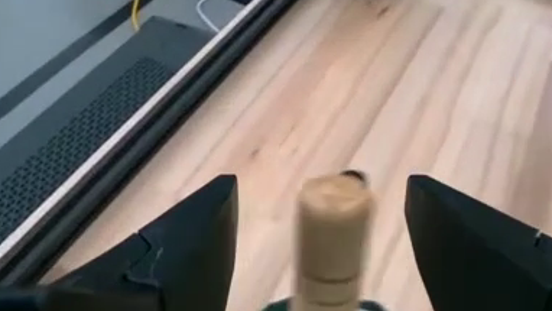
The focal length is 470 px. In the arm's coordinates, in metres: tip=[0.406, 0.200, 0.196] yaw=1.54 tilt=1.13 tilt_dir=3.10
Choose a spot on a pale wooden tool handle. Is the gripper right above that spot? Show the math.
Pale wooden tool handle: pixel (331, 252)
Spot straight below the gripper: (325, 200)
Gap right in the picture ≈ 0.000 m
Gap up in the picture ≈ -0.012 m
Picture right, in the arm's axes = (cos(yaw), sin(yaw)) = (cos(1.54), sin(1.54)) = (0.031, 1.000)
Picture up, in the arm's axes = (-sin(yaw), cos(yaw)) = (-1.000, 0.031)
Move = gap right × picture right + gap up × picture up = 0.000 × (0.031, 1.000) + (-0.012) × (-1.000, 0.031) = (0.012, 0.000) m
New position = tip + move = (0.406, 0.200) + (0.012, 0.000) = (0.418, 0.200) m
Length of the move = √(0.012² + 0.000²) = 0.012 m
Lined up (within 0.02 m)? 0.012 < 0.02, so yes
